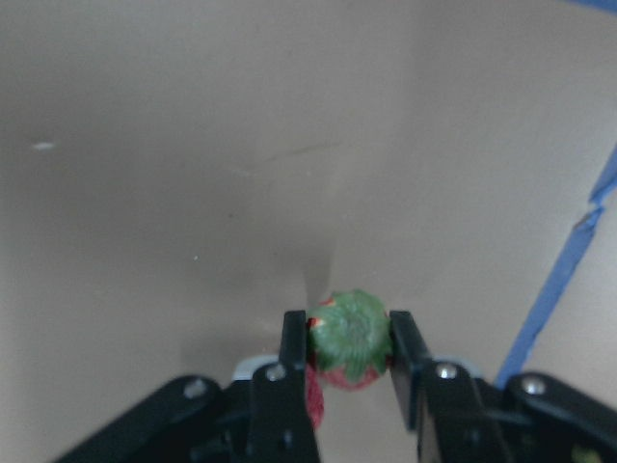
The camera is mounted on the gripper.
<question>Which has the larger distance to the camera, the spot at (191,283) or the spot at (91,39)?</question>
<answer>The spot at (191,283).</answer>
<question>Which is nearer in depth, the spot at (235,371) or the spot at (291,367)?</question>
<answer>The spot at (291,367).</answer>
<question>Camera distance of the spot at (443,149), in meters? No need to be exact.</question>
<answer>0.15m.</answer>
<question>How distant is the spot at (235,371) from the spot at (91,39), in meters? No need to be exact.</question>
<answer>0.12m.</answer>
<question>Is the spot at (403,251) nearer the camera than the spot at (583,332) is?</question>
<answer>Yes.</answer>
